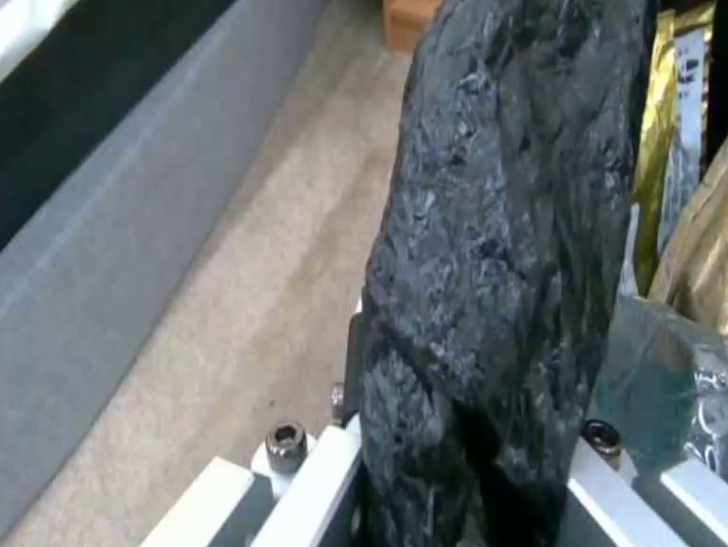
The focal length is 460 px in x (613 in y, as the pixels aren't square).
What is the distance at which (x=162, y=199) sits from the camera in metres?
0.591

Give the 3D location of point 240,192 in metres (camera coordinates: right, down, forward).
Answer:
(-0.194, -0.095, 0.733)

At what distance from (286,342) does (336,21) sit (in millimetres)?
560

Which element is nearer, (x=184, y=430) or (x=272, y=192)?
(x=184, y=430)

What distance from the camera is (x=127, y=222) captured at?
1.794 feet

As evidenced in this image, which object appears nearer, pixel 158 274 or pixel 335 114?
pixel 158 274

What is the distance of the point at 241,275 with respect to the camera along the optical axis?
655 mm

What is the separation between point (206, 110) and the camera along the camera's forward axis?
0.634 m

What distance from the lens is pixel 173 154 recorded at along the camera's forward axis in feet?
1.951

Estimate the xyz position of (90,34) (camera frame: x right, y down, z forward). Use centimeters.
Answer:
(-27.6, -18.0, 47.3)

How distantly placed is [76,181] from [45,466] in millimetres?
246

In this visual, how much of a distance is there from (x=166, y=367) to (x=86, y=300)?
0.386 ft

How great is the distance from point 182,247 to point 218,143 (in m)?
0.123

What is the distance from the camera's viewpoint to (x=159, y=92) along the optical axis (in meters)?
0.566

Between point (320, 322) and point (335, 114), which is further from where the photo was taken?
point (335, 114)

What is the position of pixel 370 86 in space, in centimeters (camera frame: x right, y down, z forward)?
(1.1, -24.8, 82.9)

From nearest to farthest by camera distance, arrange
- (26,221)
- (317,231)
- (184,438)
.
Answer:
(26,221) → (184,438) → (317,231)

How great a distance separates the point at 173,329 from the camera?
0.622 m

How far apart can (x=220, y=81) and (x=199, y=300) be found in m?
0.229

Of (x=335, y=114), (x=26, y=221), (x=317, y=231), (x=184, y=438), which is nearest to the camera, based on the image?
(x=26, y=221)

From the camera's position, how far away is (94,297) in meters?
0.527

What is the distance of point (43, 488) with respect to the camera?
532mm

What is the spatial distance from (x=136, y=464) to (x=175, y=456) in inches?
1.84
